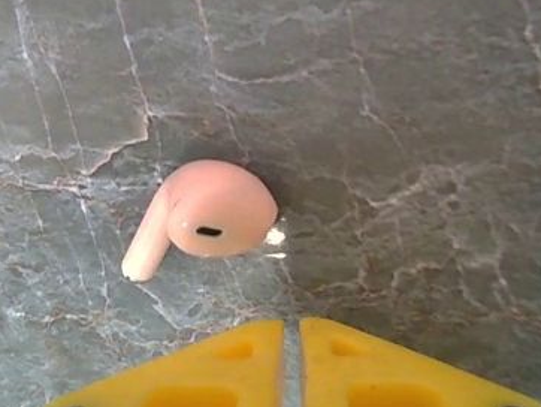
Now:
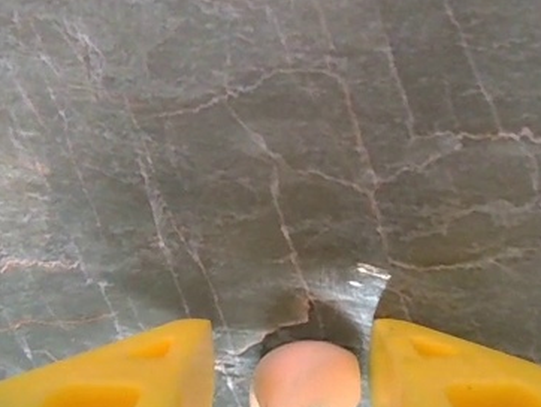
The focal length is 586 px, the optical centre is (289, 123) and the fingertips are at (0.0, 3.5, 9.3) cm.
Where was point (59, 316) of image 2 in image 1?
out of view
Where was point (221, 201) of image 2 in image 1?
[74, 9]
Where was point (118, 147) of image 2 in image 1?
out of view
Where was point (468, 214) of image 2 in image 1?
[283, 22]
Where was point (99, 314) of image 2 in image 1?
out of view
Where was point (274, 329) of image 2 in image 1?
[119, 148]
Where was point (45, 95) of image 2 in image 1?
out of view
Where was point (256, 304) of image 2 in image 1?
[103, 120]
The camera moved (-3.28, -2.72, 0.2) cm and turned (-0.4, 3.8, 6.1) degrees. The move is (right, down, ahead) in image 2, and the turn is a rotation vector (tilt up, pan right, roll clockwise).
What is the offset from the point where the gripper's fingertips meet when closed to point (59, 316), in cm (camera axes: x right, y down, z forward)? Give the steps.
Same point in image 1: out of view, so can't triangulate
Depth ≈ 10.8 cm
Right of the camera = (x − centre x) × depth / focal length = (59 − 289) × 10.8 / 586 = -4.2 cm
Down from the camera = (y − centre y) × depth / focal length = (316 − 123) × 10.8 / 586 = 3.6 cm
Offset = (right, down, depth) − fingertips = (-4.2, 3.6, 10.8) − (0.0, 3.5, 9.3) = (-4.2, 0.1, 1.5) cm
If I closed now, would that point be between the fingertips? maybe
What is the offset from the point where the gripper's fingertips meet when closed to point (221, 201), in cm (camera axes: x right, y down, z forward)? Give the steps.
Same point in image 1: (74, 9)
Lens distortion: small
With the camera's turn undone = (74, 9) rotated by (0.4, -3.8, -6.1) degrees = (17, 28)
Shift in x = 17 − 221 = -204 px
Pixels from centre = 17 − 289 = -272 px
Depth = (focal length × move right − pixels from centre × move ahead) / shift = (586 × (-3.28) − (-272) × 0.2) / (-204) = (-1922.08 − (-54.4)) / (-204) = -1867.68 / (-204) = 9.2 cm
Right of the camera = (x − centre x) × depth / focal length = (221 − 289) × 9.2 / 586 = -1.1 cm
Down from the camera = (y − centre y) × depth / focal length = (201 − 123) × 9.2 / 586 = 1.2 cm
Offset = (right, down, depth) − fingertips = (-1.1, 1.2, 9.2) − (0.0, 3.5, 9.3) = (-1.1, -2.3, -0.1) cm
If I closed now, would that point be between the fingertips? no
